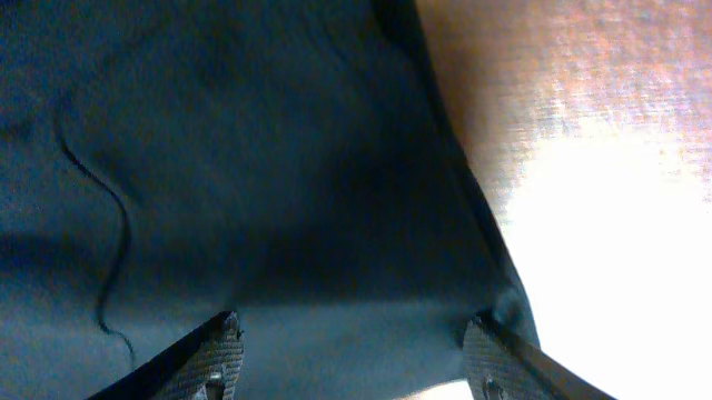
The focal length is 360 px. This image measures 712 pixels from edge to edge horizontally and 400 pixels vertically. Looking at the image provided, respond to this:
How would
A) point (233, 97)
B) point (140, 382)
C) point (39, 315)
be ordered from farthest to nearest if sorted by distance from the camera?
point (39, 315) > point (233, 97) > point (140, 382)

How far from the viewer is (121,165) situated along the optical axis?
0.087 meters

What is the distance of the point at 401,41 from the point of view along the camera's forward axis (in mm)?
72

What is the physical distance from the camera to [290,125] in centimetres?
7.9

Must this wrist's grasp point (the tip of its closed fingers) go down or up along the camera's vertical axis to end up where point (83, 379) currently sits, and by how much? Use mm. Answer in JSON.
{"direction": "down", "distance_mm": 26}

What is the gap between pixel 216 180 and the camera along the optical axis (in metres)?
0.086

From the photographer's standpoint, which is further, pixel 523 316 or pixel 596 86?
pixel 523 316

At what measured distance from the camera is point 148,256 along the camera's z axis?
0.097 metres

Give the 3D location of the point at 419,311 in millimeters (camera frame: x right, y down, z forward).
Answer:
(17, 29, 92)

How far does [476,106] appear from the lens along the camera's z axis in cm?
7.7

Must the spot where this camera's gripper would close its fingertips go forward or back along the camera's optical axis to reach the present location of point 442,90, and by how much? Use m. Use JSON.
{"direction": "back", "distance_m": 0.018}

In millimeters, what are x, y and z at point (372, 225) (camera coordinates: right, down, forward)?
(5, 6, 87)

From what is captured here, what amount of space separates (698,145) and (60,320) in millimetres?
167

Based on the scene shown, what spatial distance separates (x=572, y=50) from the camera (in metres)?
0.070

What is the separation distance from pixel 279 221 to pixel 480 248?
49mm

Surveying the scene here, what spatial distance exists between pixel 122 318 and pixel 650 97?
14.2cm

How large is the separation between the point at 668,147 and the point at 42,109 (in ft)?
0.449

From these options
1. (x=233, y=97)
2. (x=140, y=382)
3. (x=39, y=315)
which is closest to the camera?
(x=140, y=382)

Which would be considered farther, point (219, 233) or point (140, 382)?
point (219, 233)

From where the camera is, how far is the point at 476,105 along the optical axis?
7.7cm

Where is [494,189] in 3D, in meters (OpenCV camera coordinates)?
(0.033, -0.002, 0.083)

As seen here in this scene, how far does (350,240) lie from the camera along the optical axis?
88 mm

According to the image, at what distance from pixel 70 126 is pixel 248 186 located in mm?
44

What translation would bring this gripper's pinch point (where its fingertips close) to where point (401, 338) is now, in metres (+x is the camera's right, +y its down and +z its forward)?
(0.013, 0.003, 0.003)

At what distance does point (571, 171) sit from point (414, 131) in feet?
0.116

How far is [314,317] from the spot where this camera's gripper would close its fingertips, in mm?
11

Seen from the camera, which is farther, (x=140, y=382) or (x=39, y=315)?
(x=39, y=315)
